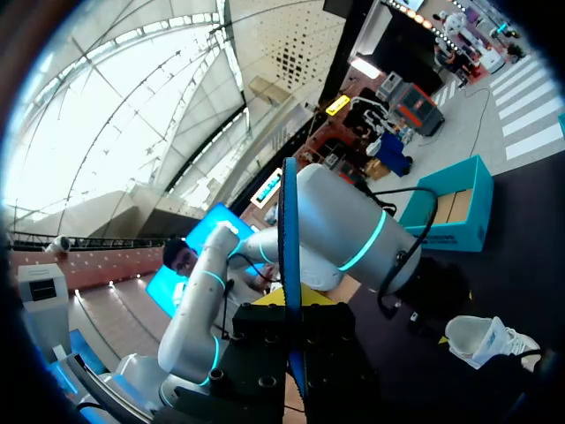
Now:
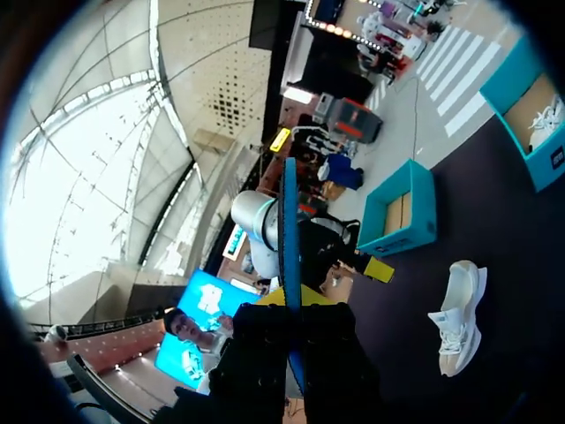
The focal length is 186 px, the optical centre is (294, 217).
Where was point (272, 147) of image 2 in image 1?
[328, 110]
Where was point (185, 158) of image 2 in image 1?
[237, 101]
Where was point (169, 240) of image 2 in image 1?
[201, 174]
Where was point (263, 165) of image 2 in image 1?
[314, 126]
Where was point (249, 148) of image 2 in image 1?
[304, 106]
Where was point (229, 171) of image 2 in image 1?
[279, 123]
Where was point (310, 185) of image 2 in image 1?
[355, 158]
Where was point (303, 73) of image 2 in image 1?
[375, 48]
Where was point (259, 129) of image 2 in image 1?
[318, 90]
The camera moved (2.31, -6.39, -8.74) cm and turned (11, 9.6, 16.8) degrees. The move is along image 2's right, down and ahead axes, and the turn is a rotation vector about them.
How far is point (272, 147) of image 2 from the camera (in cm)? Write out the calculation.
Match in image 1: (328, 110)
Lens distortion: too large to triangulate
Depth by eye: about 609.5 cm
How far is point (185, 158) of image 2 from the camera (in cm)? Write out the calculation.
Match in image 1: (237, 101)
Lens distortion: too large to triangulate
Depth by eye: about 514.9 cm
